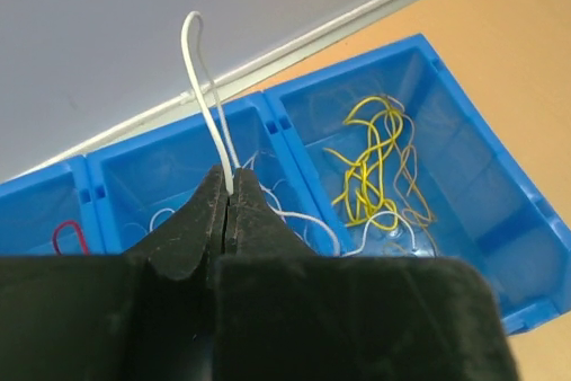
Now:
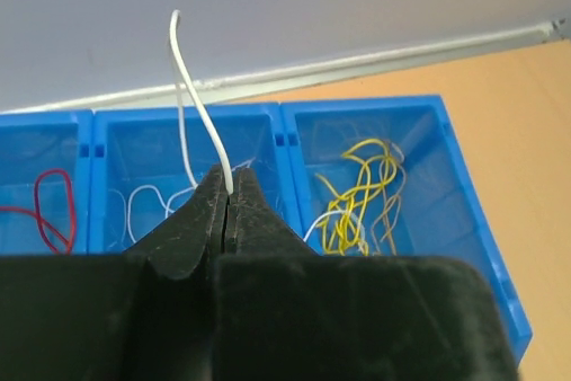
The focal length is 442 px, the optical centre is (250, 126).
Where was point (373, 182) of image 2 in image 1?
[383, 139]
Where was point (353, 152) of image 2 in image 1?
[353, 116]
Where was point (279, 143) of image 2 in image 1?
[273, 131]
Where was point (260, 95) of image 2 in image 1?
[250, 86]
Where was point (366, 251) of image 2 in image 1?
[395, 210]
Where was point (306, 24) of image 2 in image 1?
[272, 4]
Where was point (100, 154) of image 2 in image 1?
[102, 195]
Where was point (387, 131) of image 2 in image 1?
[382, 84]
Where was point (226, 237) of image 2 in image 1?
on the gripper
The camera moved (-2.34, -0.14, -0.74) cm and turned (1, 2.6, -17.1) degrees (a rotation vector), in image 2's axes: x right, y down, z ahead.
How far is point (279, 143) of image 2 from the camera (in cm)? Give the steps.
In image 1: (273, 131)
Lens distortion: small
Corrected for the turn = (273, 131) rotated by (-1, -2.6, 17.1) degrees = (250, 142)
Parallax in x = 250 - 279 = -29 px
Pixels from centre = 250 - 250 = 0 px
Depth = (focal length · move right - pixels from centre · move ahead) / parallax = (442 · (-2.34) - 0 · (-0.74)) / (-29) = (-1034.28 - 0) / (-29) = -1034.28 / (-29) = 35.7 cm
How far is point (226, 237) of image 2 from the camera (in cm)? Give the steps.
In image 1: it moves with the camera, so can't triangulate
Depth ≈ 8.9 cm
